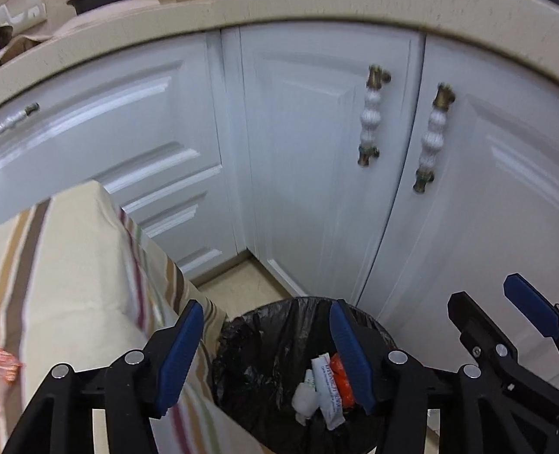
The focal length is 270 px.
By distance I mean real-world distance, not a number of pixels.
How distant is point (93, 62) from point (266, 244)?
0.586 metres

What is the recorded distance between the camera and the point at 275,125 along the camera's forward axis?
0.442 metres

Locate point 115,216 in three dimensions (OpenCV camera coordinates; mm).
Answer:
(-177, -13, 250)

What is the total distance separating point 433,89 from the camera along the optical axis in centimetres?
20.7

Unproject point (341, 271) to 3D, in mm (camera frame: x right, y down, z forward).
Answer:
(113, 80, 473)

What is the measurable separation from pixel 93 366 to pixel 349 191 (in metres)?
0.358

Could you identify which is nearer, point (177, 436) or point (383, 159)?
point (177, 436)

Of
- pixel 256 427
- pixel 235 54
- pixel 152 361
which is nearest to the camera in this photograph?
pixel 152 361

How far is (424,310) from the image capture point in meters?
0.339

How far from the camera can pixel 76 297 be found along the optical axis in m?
0.148

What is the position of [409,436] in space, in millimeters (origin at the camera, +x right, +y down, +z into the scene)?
(32, 49, 43)

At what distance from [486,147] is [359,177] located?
0.178 meters

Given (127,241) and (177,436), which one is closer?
(177,436)

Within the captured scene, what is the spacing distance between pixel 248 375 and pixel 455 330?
32.2 cm

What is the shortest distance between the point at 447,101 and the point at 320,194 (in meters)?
0.265

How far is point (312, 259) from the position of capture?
0.541 m

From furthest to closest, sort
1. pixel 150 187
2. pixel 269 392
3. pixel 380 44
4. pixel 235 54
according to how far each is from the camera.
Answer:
pixel 150 187 > pixel 235 54 > pixel 269 392 > pixel 380 44

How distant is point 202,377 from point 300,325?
184 millimetres

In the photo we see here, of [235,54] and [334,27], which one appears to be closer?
[334,27]

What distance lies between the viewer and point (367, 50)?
23.6 centimetres

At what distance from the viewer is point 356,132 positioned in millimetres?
311

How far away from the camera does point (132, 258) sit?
0.217 metres

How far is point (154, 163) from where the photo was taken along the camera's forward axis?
50.3cm
